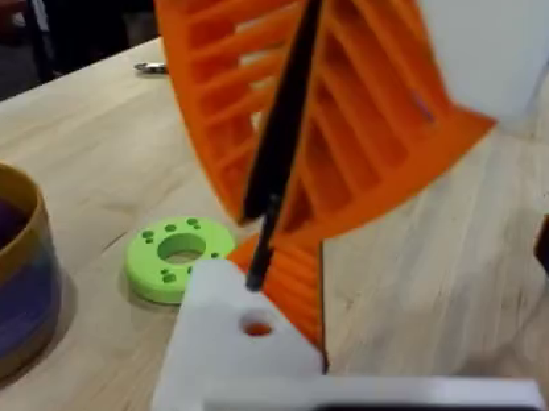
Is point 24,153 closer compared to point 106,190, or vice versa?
point 106,190

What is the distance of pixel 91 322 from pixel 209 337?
269mm

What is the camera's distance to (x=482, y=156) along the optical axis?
0.56 metres

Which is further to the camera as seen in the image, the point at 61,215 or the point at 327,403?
the point at 61,215

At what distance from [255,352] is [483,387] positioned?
0.06m

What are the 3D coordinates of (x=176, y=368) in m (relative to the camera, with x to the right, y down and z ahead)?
(-0.023, 0.039, 0.118)

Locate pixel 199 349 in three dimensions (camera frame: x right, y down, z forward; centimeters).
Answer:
(-1.8, 3.6, 12.3)

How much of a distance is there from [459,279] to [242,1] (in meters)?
0.34

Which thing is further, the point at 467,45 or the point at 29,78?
the point at 29,78

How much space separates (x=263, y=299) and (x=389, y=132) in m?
0.06

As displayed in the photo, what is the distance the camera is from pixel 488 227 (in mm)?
449

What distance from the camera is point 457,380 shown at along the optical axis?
0.08 m

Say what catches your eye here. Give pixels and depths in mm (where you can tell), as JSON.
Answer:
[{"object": "thin black screw", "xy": [256, 261], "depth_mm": 141}, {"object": "green disc", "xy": [176, 249], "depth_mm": 415}, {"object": "white holder block", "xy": [217, 373]}]

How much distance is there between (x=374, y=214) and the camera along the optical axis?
0.12 metres

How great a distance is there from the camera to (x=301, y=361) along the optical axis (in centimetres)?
12.1

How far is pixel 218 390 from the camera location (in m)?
0.10

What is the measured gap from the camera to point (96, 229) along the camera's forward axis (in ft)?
1.47

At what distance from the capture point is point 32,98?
671mm
